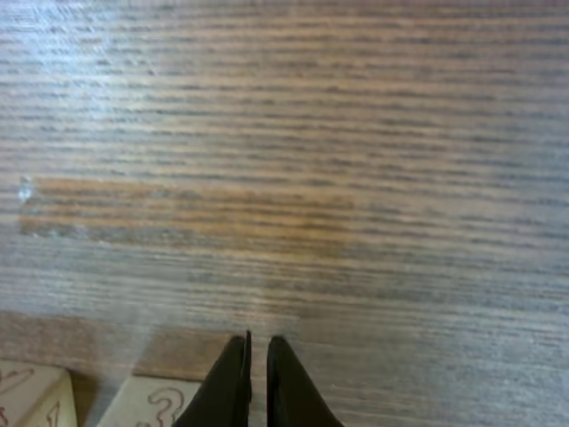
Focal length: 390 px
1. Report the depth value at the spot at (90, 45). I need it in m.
0.088
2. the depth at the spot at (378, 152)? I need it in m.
0.092
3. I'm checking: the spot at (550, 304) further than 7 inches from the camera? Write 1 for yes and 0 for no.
0
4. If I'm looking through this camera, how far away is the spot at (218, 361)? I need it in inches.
3.0
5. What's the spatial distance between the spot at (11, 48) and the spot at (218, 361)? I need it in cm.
8.9
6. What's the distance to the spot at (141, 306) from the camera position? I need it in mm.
109
